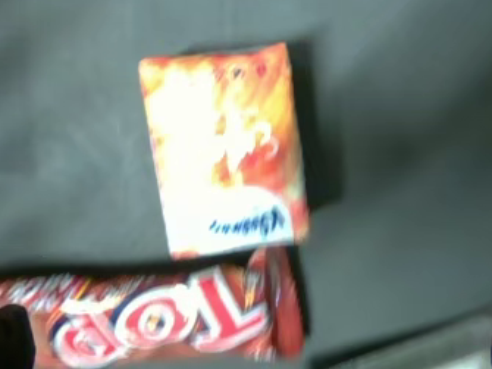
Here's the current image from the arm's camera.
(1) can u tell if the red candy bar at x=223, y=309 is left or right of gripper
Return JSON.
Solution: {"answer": "left"}
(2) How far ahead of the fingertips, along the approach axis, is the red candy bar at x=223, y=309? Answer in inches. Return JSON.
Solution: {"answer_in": 2.8}
